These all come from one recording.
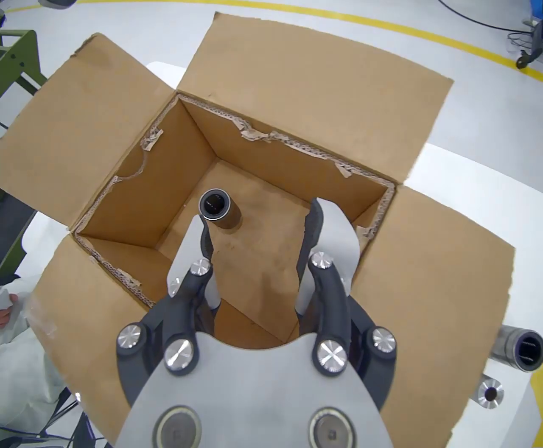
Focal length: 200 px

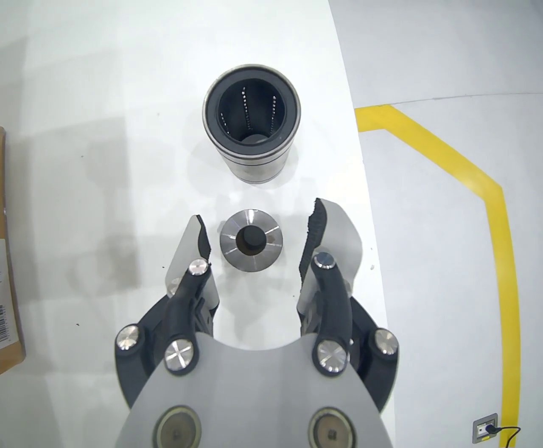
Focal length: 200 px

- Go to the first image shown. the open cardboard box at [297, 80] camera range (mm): 225
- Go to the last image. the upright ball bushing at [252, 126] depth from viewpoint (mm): 153
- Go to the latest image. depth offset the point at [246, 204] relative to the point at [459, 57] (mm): -606
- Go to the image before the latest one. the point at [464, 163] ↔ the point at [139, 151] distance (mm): 539
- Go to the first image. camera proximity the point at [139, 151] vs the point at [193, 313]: point at [193, 313]
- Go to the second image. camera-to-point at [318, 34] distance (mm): 168
